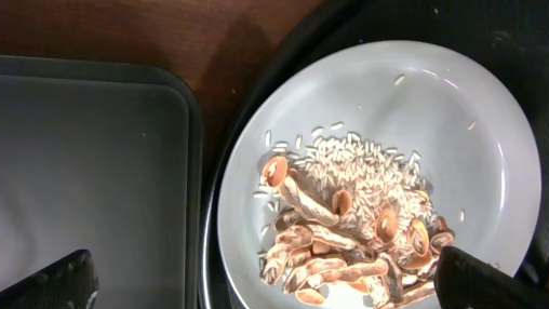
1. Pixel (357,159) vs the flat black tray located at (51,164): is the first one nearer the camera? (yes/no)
no
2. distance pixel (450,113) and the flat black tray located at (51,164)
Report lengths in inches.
About 9 inches apart.
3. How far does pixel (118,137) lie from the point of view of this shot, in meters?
Close to 0.18 meters.
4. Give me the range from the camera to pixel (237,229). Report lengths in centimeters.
Its depth is about 20 centimeters.
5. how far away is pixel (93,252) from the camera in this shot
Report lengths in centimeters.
The depth is 19 centimeters.
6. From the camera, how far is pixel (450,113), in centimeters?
The camera is 22 centimeters from pixel (450,113).
